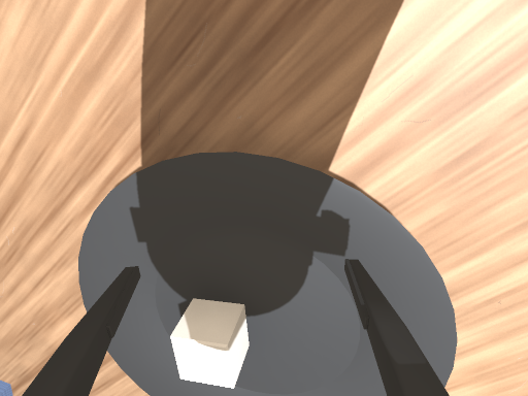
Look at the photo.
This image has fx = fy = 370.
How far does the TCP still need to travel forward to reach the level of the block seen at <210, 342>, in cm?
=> ~3.9 cm
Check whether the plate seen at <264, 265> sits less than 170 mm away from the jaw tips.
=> yes
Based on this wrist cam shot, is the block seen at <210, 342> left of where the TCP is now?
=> yes
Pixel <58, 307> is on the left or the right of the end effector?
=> left
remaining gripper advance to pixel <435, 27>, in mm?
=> ~56 mm
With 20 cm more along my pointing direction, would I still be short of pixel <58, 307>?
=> no
